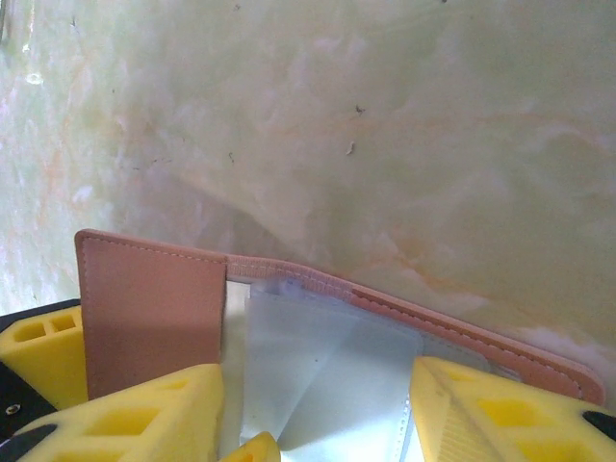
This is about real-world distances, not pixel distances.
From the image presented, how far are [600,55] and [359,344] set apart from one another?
0.271 feet

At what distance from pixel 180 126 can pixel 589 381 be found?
14.9cm

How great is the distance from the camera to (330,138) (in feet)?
0.35

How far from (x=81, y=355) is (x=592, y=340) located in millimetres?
170

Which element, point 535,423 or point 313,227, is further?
point 313,227

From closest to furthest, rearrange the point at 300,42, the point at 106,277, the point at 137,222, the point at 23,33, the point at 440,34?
the point at 440,34 → the point at 300,42 → the point at 106,277 → the point at 137,222 → the point at 23,33

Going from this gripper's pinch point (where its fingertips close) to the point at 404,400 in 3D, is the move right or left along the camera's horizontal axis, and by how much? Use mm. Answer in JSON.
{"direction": "right", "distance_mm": 23}

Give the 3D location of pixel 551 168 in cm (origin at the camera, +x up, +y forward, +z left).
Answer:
(1.3, 7.4, -4.8)

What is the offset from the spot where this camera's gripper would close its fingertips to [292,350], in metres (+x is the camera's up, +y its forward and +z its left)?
(-0.001, 0.025, 0.008)

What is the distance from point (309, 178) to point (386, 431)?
7.5 centimetres

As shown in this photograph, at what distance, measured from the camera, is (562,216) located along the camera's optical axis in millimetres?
74

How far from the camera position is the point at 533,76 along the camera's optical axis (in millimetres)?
74

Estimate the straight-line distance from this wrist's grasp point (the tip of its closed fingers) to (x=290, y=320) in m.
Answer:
0.03

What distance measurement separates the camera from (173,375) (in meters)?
0.08

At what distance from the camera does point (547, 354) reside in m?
0.08

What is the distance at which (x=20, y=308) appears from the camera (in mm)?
332

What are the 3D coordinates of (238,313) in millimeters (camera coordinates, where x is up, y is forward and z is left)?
(-28, 129, 25)

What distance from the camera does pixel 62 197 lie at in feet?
0.78

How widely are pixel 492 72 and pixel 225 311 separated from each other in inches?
4.16

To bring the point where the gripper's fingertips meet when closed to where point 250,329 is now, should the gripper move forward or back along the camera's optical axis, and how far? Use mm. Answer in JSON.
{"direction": "forward", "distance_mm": 35}

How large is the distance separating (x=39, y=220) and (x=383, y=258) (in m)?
0.27

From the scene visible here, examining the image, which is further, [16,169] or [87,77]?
[16,169]

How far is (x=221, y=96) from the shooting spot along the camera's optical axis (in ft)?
0.43

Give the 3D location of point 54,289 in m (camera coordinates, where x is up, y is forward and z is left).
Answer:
(-0.042, 0.269, 0.186)

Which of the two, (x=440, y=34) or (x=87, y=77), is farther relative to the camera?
(x=87, y=77)

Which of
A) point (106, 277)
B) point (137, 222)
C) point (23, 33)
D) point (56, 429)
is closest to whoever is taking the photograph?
point (56, 429)

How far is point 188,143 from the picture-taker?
147mm
